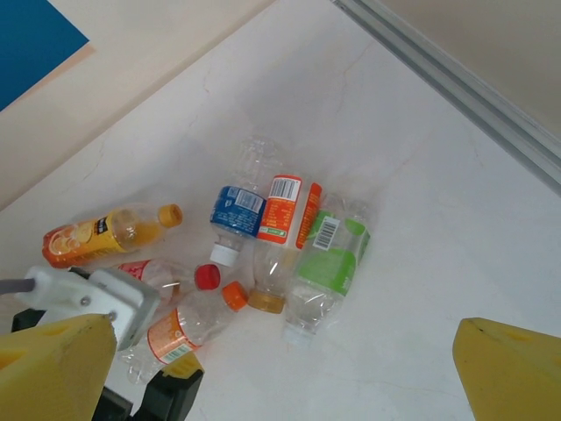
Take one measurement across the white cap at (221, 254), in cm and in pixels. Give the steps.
True span ≈ 3.0 cm
Edge pixels: (212, 251), (236, 260)
Apparent span = sqrt((236 - 212)^2 + (260 - 251)^2) = 26 px
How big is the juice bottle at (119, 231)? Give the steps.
True span ≈ 20.6 cm
Edge pixels: (43, 255), (181, 212)
Apparent span = sqrt((181 - 43)^2 + (255 - 212)^2) = 145 px
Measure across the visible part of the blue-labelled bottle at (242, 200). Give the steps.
True span ≈ 5.5 cm
Edge pixels: (220, 193), (264, 208)
Apparent span = sqrt((264 - 220)^2 + (208 - 193)^2) = 46 px
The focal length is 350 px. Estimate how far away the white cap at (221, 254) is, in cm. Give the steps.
Distance from the camera = focal length * true span / apparent span = 350 * 3.0 / 26 = 40.4 cm
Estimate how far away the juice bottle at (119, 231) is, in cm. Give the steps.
Distance from the camera = focal length * true span / apparent span = 350 * 20.6 / 145 = 49.7 cm
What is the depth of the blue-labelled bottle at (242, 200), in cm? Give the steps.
Distance from the camera = focal length * true span / apparent span = 350 * 5.5 / 46 = 41.8 cm
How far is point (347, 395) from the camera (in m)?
0.34
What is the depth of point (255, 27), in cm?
57.6
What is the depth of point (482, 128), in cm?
39.6
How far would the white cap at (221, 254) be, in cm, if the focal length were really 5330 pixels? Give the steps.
Distance from the camera = focal length * true span / apparent span = 5330 * 3.0 / 26 = 615.0 cm
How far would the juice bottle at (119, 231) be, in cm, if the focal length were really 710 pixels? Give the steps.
Distance from the camera = focal length * true span / apparent span = 710 * 20.6 / 145 = 100.9 cm
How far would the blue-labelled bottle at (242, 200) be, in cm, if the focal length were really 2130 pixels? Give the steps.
Distance from the camera = focal length * true span / apparent span = 2130 * 5.5 / 46 = 254.7 cm
